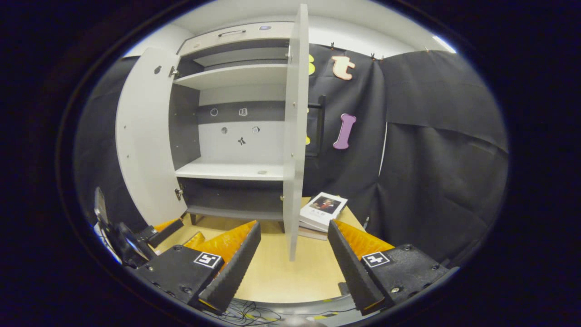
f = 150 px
Relative to the camera, the spot at pixel column 394, row 110 sits at a depth of 32 inches.
The scene depth at the spot at pixel column 386, row 140 is 38 inches.
Of the spot at pixel column 301, row 257 and the spot at pixel column 268, row 243, the more distant from the viewpoint is the spot at pixel column 268, row 243.
The camera sees the spot at pixel column 384, row 230 at a depth of 36 inches.
The spot at pixel column 372, row 117 lies at roughly 37 inches from the camera.
The spot at pixel column 268, row 243 lies at a distance from the spot at pixel column 372, row 117 of about 46 inches.
